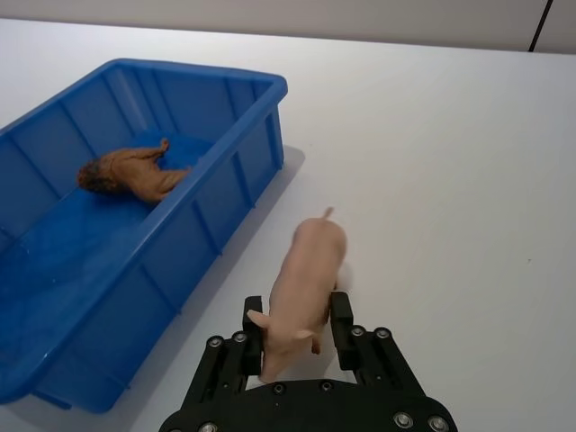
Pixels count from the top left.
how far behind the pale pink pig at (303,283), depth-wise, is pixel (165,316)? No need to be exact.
Close to 0.03 m.
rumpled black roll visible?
nope
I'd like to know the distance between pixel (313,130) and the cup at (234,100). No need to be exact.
I can't tell, because I don't see any cup.
